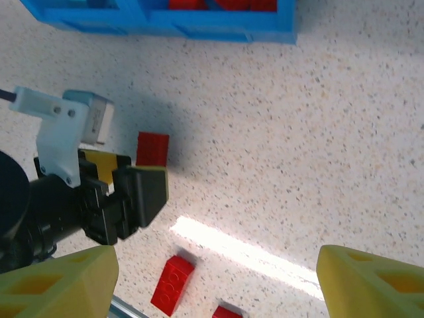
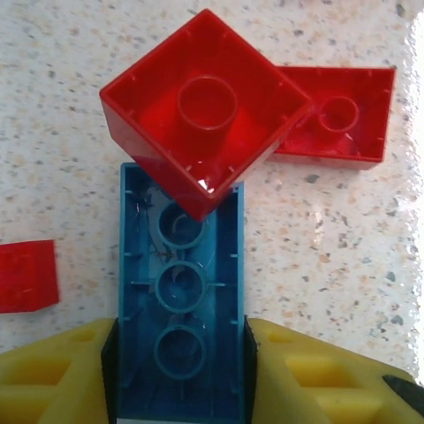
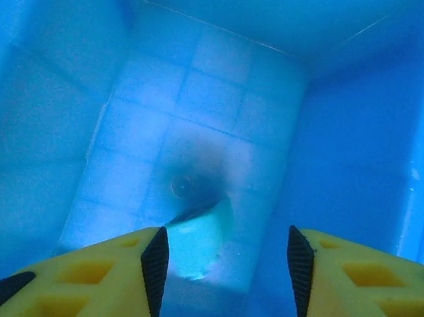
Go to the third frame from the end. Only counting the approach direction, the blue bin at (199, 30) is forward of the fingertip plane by 212 millimeters.
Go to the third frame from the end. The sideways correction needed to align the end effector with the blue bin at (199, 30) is 16 millimeters left.
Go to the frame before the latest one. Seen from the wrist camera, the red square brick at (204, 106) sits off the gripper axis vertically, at 58 millimeters up.
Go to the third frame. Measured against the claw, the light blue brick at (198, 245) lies left.
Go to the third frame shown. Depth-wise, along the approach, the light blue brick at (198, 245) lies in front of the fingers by 51 millimeters.
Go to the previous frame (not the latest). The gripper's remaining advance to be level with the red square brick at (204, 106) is 17 millimeters.
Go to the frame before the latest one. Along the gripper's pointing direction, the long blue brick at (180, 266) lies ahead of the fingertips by 16 millimeters.
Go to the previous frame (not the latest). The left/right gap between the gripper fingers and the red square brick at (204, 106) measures 5 millimeters right.
